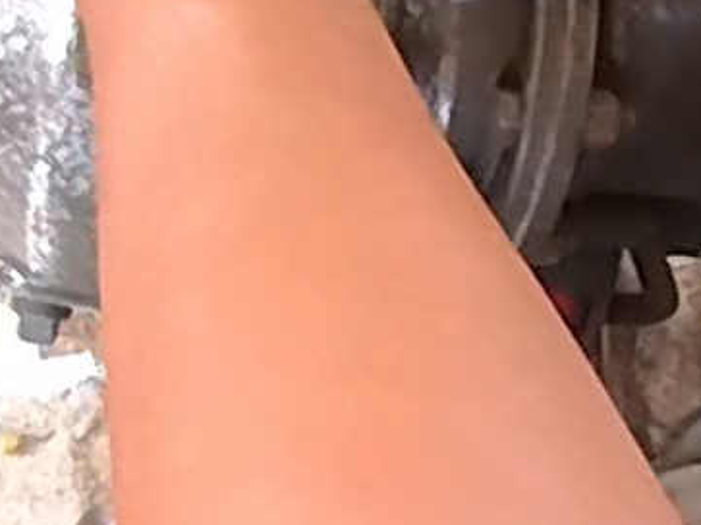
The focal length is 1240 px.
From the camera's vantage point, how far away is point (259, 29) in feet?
0.62

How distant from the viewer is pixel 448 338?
6.15 inches

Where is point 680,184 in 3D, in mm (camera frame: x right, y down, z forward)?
(101, -24, 422)

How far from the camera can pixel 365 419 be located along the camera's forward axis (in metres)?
0.14

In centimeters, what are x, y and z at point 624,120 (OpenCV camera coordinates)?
(7.3, -3.9, 36.7)

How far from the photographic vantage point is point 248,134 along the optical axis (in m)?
0.18

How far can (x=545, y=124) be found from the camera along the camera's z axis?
0.36m

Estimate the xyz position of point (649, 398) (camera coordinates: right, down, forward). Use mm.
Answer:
(155, 74, 708)

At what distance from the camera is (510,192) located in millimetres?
377

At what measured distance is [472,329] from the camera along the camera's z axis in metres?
0.16

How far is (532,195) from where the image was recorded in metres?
0.38

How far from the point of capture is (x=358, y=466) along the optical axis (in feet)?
0.46
